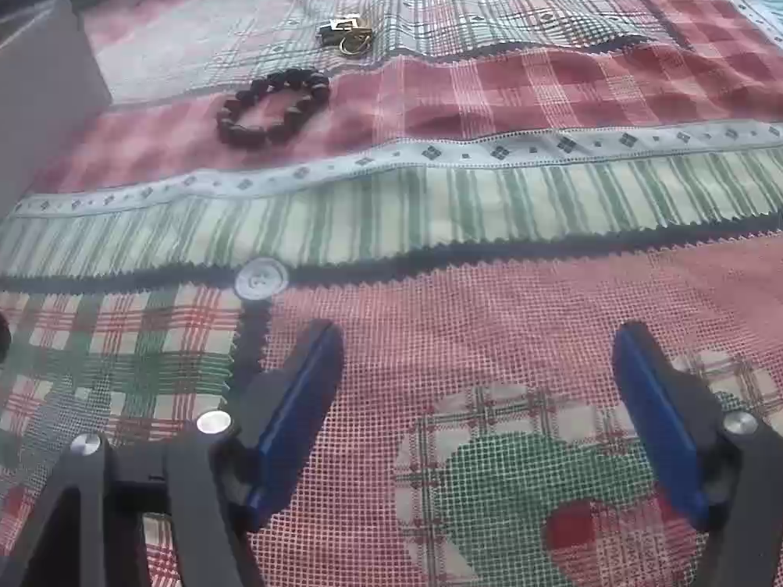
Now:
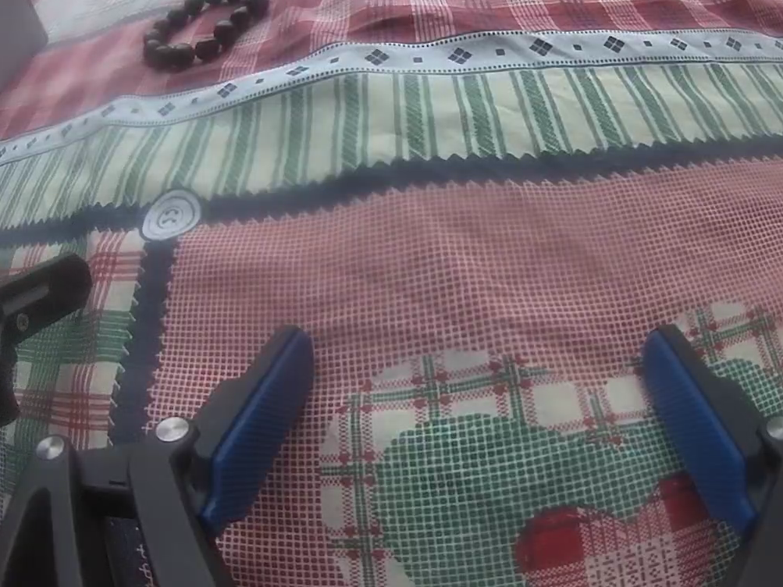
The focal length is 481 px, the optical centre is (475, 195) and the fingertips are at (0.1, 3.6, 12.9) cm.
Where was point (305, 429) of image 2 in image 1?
[382, 446]
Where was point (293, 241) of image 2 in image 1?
[370, 303]
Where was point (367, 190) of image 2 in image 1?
[430, 266]
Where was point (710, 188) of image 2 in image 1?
[703, 263]
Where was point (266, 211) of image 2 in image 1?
[346, 280]
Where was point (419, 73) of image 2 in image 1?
[467, 168]
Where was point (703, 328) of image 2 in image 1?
[694, 368]
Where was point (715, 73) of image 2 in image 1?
[713, 162]
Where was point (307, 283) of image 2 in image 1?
[383, 335]
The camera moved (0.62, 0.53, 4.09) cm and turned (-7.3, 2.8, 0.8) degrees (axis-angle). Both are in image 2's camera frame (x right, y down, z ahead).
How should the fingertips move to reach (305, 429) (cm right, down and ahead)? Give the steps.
In image 1: (382, 446)
Lens distortion: too large to triangulate
Estimated depth ≈ 9.7 cm
Right of the camera ≈ -3.9 cm
Down from the camera ≈ 5.4 cm
Offset = (right, down, depth) − fingertips = (-3.9, 5.4, 9.7) − (0.1, 3.6, 12.9) = (-4.0, 1.8, -3.2) cm
Between the fingers? maybe
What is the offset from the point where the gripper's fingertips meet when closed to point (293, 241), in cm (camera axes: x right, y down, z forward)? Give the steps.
In image 1: (370, 303)
Lens distortion: too large to triangulate
Estimated depth ≈ 13.1 cm
Right of the camera ≈ -5.2 cm
Down from the camera ≈ 1.3 cm
Offset = (right, down, depth) − fingertips = (-5.2, 1.3, 13.1) − (0.1, 3.6, 12.9) = (-5.3, -2.3, 0.2) cm
Between the fingers? no
